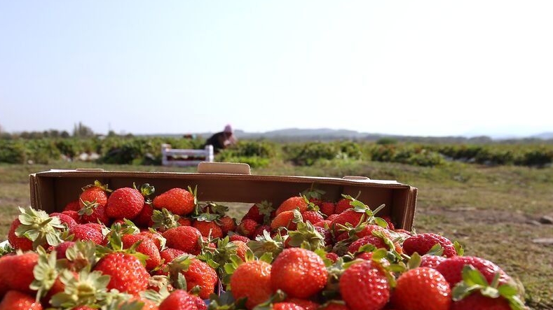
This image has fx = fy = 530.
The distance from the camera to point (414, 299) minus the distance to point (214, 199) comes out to -22.7 centimeters.
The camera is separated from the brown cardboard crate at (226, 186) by 47.5 centimeters.
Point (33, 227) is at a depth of 33.8 centimeters.
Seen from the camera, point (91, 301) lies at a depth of 24.7 centimeters.
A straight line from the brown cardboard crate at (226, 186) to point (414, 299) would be 25.5 centimeters long.
